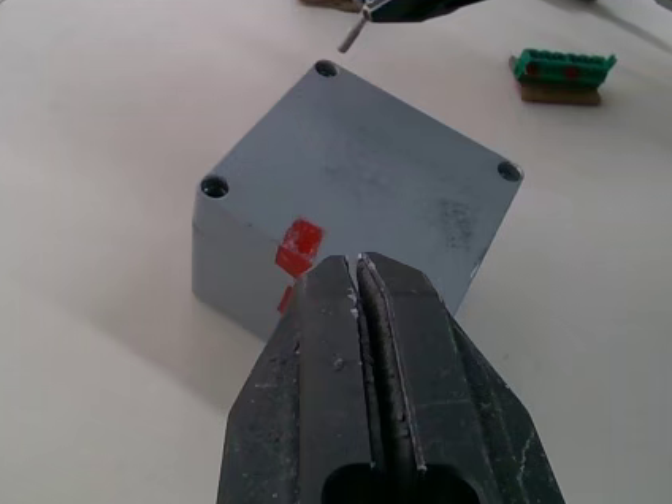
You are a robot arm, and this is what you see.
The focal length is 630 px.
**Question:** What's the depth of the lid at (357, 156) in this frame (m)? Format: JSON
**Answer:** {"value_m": 0.187}

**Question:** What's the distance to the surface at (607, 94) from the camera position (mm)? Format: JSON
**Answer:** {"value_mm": 328}

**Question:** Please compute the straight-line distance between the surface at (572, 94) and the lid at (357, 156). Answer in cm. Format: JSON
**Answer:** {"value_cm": 18.0}

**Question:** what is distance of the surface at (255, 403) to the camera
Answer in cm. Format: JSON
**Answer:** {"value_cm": 6.6}

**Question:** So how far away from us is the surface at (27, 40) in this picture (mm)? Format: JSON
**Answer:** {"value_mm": 257}

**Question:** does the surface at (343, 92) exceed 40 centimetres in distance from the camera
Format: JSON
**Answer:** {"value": false}

